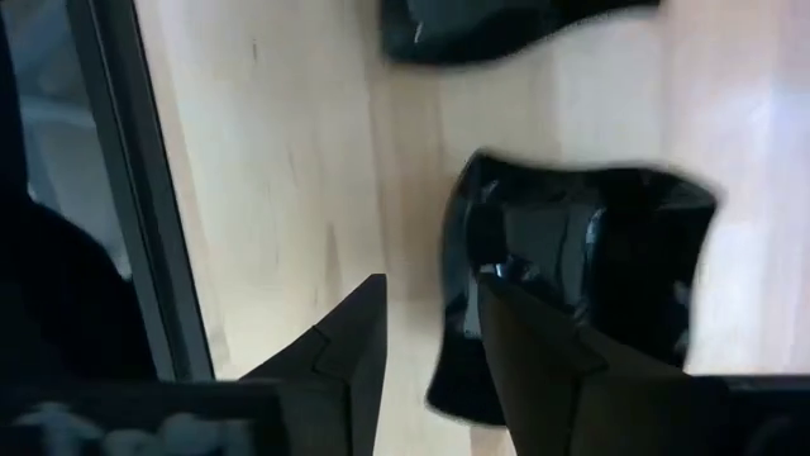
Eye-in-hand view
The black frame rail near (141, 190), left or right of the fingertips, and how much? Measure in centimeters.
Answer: It's 10.0 centimetres left.
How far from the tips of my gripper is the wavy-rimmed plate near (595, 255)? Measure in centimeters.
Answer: About 6.7 centimetres straight-line.
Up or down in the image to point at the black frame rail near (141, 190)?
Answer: In the picture, up.
